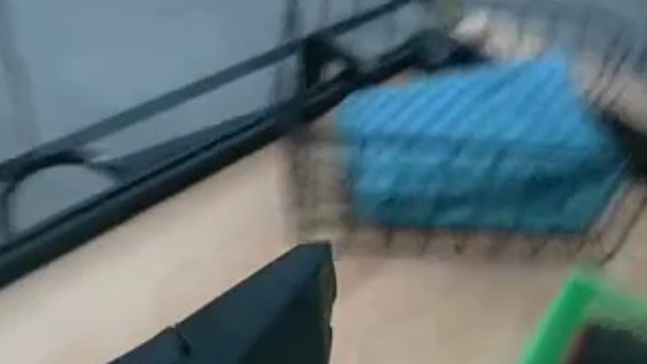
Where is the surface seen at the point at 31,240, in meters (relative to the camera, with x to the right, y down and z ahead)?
(-0.188, 0.037, 0.490)

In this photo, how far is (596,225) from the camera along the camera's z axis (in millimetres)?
553

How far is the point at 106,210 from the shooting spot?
52.0cm

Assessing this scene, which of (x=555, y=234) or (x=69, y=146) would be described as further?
(x=69, y=146)

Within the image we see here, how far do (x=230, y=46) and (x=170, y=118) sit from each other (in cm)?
49.8

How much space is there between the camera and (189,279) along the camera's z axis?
1.621ft

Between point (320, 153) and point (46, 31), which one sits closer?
point (320, 153)

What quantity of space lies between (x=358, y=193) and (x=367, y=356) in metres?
0.130

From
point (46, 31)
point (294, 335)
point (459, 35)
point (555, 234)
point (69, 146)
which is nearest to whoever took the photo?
point (294, 335)

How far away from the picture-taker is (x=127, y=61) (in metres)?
2.458

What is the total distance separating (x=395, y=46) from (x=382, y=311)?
1.121 feet

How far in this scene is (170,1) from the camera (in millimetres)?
2821

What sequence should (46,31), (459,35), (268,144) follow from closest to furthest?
(268,144) < (459,35) < (46,31)

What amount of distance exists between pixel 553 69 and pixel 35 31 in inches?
94.06

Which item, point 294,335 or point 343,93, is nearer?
point 294,335

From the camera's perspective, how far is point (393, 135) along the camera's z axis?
1.711 feet

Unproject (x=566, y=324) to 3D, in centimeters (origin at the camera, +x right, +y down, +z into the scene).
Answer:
(14.9, 8.8, 41.4)

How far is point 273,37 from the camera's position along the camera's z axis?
264.5cm

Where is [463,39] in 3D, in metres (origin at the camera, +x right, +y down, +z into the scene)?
(0.159, -0.161, 0.765)

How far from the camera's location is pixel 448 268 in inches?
20.17

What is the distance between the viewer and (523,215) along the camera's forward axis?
0.524 m

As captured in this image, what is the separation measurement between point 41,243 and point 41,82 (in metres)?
1.988

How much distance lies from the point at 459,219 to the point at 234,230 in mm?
168
